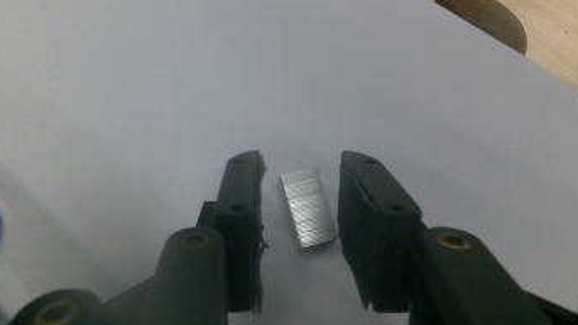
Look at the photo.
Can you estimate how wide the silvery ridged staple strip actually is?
1.2 centimetres
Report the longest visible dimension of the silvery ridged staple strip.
2.4 centimetres
